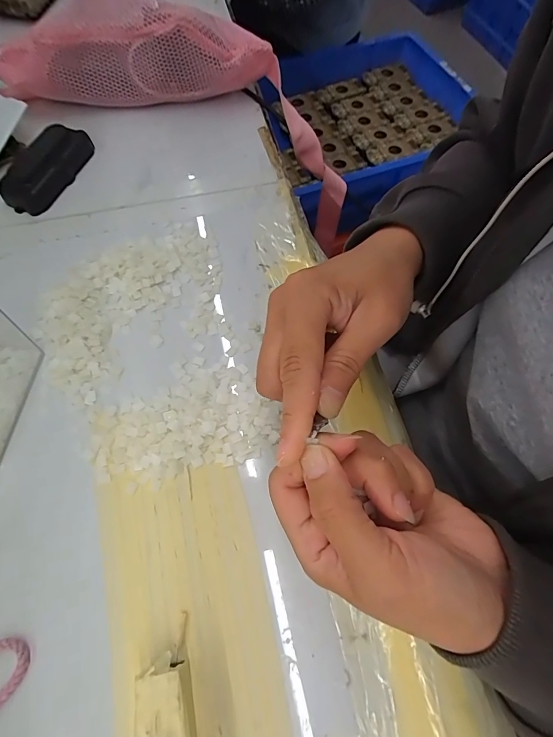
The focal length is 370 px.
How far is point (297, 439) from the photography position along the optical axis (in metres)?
0.180

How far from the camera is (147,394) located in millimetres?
291

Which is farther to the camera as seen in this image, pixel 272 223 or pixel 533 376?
pixel 272 223

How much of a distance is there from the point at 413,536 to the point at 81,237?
14.58 inches

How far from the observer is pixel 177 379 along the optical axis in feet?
0.978

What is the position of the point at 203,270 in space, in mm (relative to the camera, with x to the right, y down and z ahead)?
(-69, -90, 343)

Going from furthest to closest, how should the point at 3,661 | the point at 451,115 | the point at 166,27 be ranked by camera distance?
the point at 451,115 → the point at 166,27 → the point at 3,661

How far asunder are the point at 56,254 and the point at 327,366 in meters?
0.291

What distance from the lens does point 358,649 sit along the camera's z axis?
0.228 m

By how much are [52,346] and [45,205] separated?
0.161 meters

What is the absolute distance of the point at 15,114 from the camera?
38.7cm

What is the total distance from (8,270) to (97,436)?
0.188 m

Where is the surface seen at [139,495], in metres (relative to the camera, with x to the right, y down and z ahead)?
(-0.100, 0.093, 0.259)

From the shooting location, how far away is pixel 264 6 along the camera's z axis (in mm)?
673

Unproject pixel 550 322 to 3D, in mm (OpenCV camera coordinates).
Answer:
(147, -24, 210)

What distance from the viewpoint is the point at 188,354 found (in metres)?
0.307

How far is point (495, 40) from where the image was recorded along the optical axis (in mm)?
1660

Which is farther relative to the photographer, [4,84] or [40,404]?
[4,84]

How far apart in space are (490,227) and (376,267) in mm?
83

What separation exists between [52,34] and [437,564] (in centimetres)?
53.1

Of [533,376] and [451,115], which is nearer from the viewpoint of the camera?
[533,376]

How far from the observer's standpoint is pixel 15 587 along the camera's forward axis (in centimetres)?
23.4

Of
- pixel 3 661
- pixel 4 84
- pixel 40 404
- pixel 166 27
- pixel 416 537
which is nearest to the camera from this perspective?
pixel 416 537
